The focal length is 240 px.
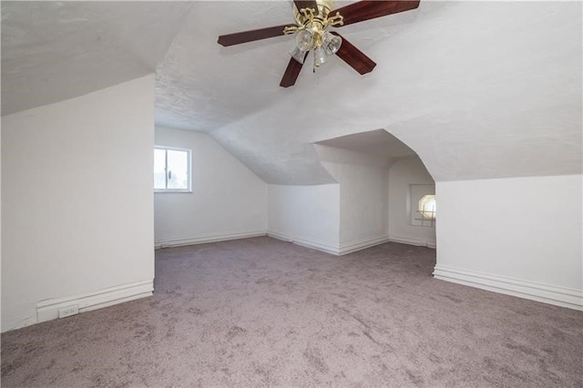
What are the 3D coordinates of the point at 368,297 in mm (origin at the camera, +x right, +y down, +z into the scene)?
(752, 1010, 2342)

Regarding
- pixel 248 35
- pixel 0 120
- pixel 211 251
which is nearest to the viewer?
pixel 248 35

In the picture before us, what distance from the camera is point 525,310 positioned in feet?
6.86

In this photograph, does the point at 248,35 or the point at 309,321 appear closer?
the point at 248,35

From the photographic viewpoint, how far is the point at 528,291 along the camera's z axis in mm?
2314

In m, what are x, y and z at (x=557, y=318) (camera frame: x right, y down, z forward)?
(2.16, 1.01, 1.95)

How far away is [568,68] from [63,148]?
12.2 feet

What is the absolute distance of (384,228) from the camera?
4.95m

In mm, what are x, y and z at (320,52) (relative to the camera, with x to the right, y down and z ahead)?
(179, -883, 1495)

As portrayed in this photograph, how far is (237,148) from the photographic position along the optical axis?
4742 millimetres

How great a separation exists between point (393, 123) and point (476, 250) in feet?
5.47

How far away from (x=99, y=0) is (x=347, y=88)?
1.92 m

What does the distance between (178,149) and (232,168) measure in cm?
116

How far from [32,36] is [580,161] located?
3865mm

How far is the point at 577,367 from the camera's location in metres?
1.41

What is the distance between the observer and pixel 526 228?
2355 mm

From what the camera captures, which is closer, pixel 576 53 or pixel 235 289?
pixel 576 53

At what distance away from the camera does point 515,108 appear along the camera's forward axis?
1902 millimetres

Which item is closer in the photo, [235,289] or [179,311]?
[179,311]

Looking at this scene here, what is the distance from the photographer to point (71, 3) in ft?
3.61

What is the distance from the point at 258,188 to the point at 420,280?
12.7 feet

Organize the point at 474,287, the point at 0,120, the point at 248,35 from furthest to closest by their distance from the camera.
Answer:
the point at 474,287, the point at 0,120, the point at 248,35

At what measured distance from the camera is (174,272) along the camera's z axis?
3062 millimetres
